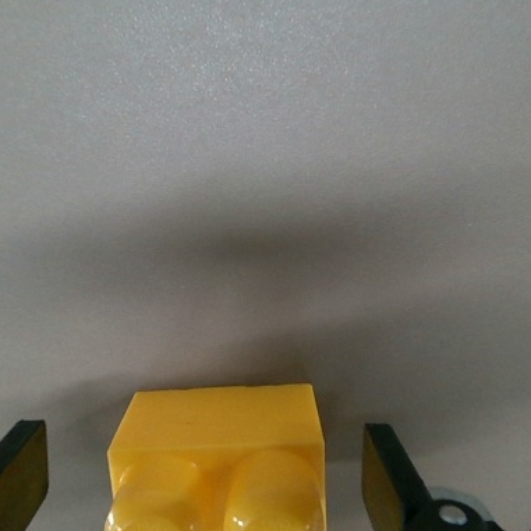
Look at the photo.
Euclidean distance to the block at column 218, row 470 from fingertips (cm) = 1.3
